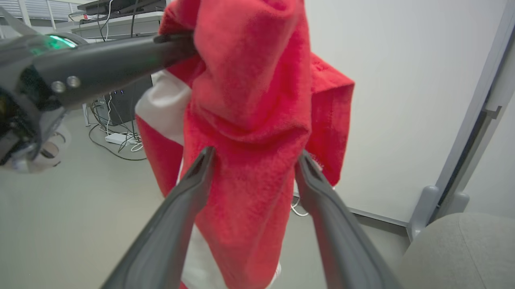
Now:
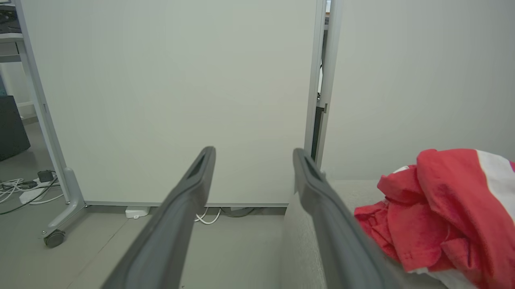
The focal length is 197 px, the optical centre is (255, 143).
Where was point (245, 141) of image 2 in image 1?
[365, 138]
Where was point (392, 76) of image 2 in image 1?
out of view
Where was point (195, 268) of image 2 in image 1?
[285, 258]
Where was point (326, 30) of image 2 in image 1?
out of view
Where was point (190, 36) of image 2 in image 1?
[326, 9]
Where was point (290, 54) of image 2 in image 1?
[461, 33]
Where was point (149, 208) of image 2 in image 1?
hidden
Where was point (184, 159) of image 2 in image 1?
hidden
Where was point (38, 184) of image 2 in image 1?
hidden
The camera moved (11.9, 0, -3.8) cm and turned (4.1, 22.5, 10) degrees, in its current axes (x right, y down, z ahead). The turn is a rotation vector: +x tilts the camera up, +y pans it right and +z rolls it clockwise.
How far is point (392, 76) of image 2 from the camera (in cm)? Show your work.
In image 1: out of view, so can't triangulate
Depth by eye ≈ 63.9 cm
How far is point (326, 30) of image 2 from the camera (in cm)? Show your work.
In image 1: out of view, so can't triangulate
Depth by eye ≈ 61.3 cm
